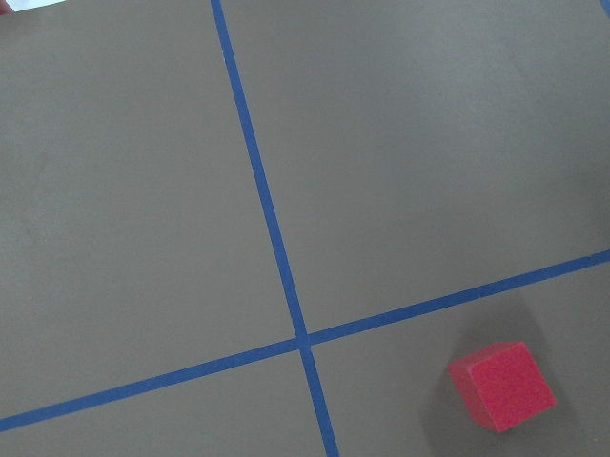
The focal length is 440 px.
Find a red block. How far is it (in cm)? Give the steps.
Pixel: (502, 387)
Edge pixels: (465, 404), (538, 366)
Size in pixels = sqrt((538 - 465)^2 + (404 - 366)^2) = 82 px
Physical size ≈ 6.5 cm
Distance from the camera = focal length * physical size / size in pixels = 440 * 6.5 / 82 = 34.9 cm
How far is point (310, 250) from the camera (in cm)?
40.2
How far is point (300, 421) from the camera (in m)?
0.367
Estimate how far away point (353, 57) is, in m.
0.450
